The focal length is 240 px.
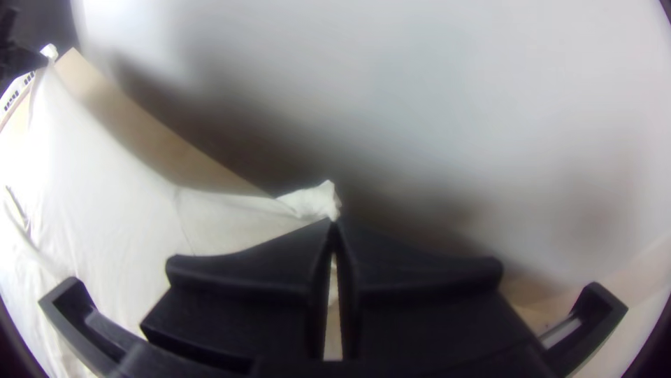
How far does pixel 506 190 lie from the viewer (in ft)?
0.76

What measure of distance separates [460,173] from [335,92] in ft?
0.54

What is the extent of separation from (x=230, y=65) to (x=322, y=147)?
0.16m

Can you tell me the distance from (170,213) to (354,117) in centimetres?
21.5

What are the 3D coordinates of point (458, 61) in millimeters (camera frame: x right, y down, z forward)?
(101, -82, 168)

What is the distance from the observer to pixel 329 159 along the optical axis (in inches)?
12.34

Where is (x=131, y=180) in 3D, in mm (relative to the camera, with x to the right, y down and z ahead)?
(-223, 22, 191)

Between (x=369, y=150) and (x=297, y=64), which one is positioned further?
(x=369, y=150)

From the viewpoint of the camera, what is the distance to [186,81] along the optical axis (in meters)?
0.32

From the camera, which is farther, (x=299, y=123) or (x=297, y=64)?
(x=299, y=123)

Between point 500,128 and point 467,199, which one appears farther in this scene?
point 467,199

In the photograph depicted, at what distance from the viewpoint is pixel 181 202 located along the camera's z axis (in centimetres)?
19.6

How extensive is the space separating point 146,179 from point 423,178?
1.040 ft

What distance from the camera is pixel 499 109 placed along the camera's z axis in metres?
0.18

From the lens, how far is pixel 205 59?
27.7 cm

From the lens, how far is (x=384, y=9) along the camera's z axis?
0.535 ft

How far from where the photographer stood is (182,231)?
189 mm
